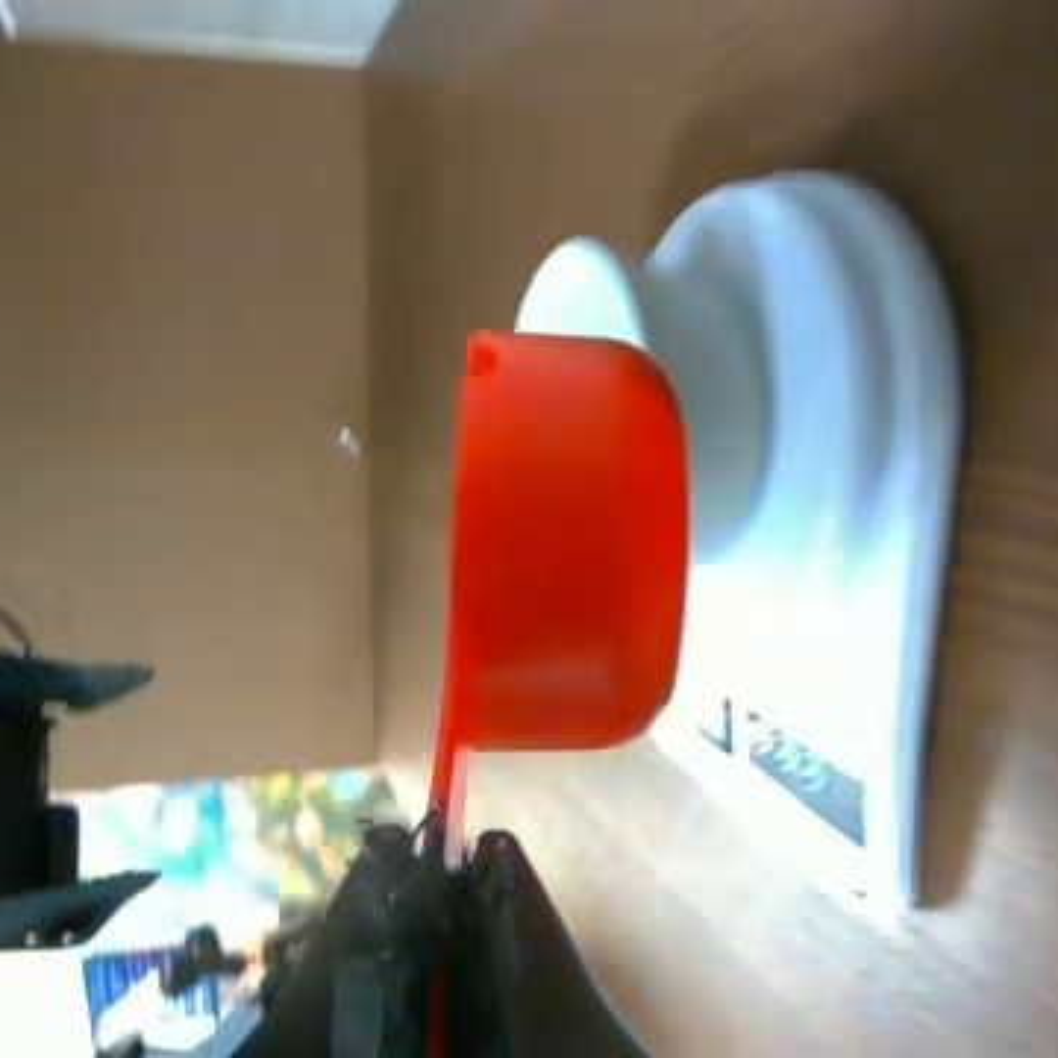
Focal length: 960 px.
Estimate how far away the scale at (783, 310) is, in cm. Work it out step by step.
Actual span ≈ 22.2 cm
Opposite edges: (696, 205), (919, 877)
Span in the image = √((919 − 696)² + (877 − 205)²) = 708 px
Distance from the camera = focal length × actual span ÷ span in the image = 960 × 22.2 ÷ 708 = 30.1 cm
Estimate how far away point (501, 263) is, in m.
0.639
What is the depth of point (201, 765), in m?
1.114
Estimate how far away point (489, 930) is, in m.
0.071
